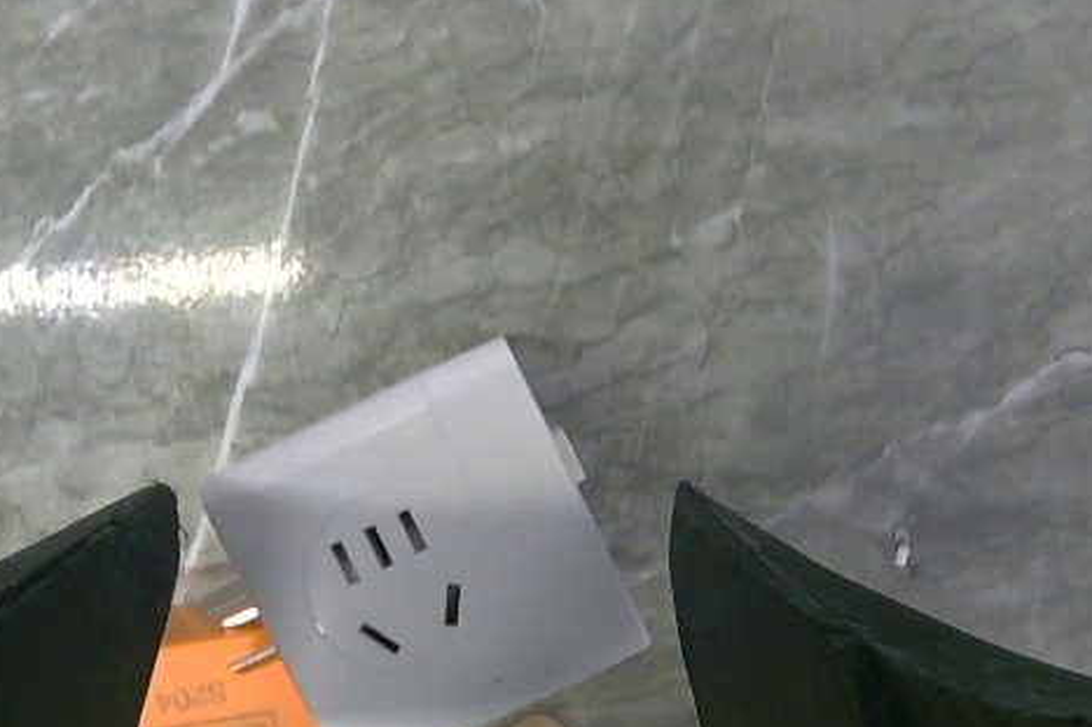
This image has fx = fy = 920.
**Question:** What would you say the width of the white square adapter at 415,543 is? Answer in a sentence.
**Answer:** I'd say 56 millimeters.

**Question:** Looking at this photo, what's the depth of the white square adapter at 415,543? Tell me briefly.
**Answer:** Roughly 153 millimeters from the viewpoint.

